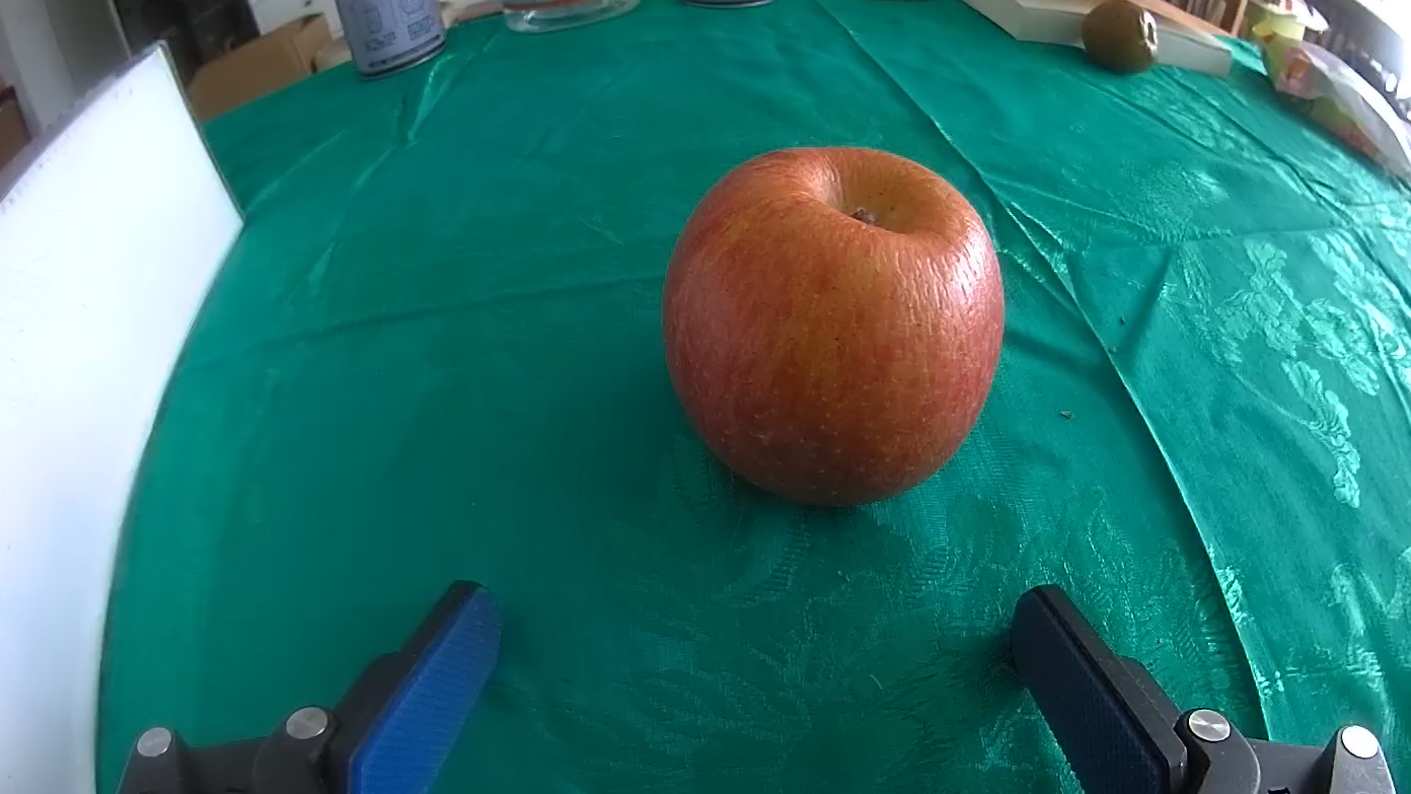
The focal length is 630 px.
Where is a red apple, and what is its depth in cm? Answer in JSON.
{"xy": [833, 302], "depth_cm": 8.9}
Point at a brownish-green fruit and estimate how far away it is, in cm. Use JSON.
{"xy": [1120, 32], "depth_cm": 26.3}
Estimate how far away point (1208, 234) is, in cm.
19.0
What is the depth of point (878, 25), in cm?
30.1
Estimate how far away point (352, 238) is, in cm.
19.0
